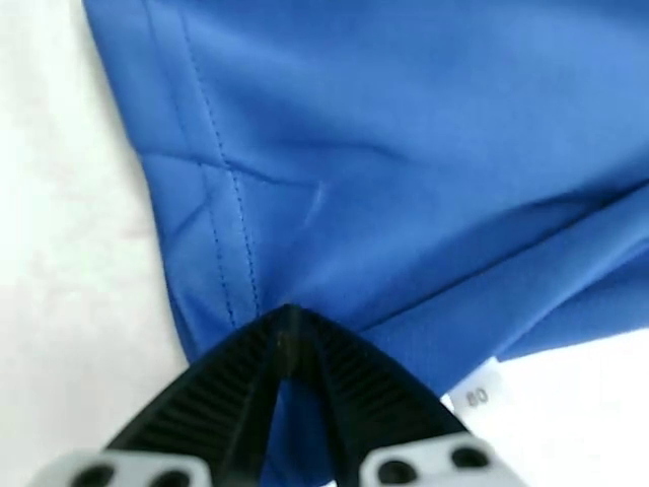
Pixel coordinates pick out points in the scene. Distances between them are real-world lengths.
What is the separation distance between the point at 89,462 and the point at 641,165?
0.137 meters

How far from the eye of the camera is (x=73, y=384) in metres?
0.138

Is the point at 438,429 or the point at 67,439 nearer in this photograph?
the point at 438,429

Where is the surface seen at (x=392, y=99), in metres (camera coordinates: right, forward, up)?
(0.018, 0.117, 0.037)

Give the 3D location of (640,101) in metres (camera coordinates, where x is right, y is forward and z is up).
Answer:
(0.079, 0.115, 0.035)

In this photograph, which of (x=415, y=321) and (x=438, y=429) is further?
(x=415, y=321)

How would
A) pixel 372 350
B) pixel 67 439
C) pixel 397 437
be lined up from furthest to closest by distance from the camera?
pixel 67 439
pixel 372 350
pixel 397 437

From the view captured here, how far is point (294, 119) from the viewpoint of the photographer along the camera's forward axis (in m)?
0.120

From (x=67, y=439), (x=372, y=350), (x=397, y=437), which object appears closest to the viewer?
(x=397, y=437)

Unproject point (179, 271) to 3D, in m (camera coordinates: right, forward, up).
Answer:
(-0.039, 0.124, -0.008)

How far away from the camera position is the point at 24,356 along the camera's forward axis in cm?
13.9

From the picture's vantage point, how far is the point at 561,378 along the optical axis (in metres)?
0.124

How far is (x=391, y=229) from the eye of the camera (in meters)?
0.122

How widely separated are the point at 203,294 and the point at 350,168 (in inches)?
2.06

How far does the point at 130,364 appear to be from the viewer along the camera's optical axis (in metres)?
0.135

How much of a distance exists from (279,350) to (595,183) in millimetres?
91

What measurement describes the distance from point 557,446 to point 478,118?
0.301ft

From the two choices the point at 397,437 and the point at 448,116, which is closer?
the point at 397,437

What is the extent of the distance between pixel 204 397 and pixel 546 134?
0.337 ft

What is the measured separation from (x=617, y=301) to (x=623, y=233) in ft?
0.057

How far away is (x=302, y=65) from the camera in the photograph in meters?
0.117

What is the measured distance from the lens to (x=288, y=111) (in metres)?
0.119

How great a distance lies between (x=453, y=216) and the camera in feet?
0.401
